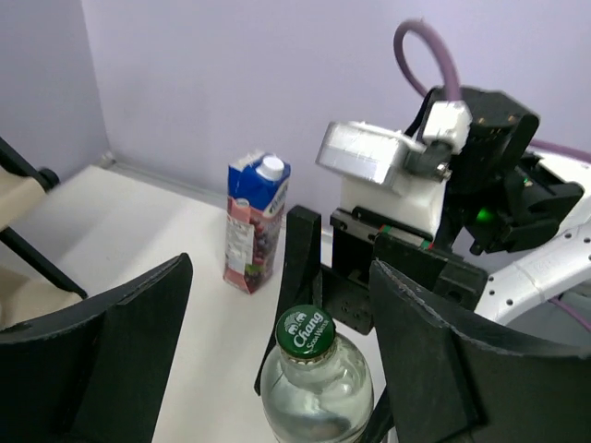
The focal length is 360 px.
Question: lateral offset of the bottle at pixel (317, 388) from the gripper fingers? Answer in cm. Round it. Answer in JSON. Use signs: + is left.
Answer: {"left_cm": -2}

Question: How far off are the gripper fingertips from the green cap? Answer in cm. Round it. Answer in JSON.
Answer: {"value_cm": 4}

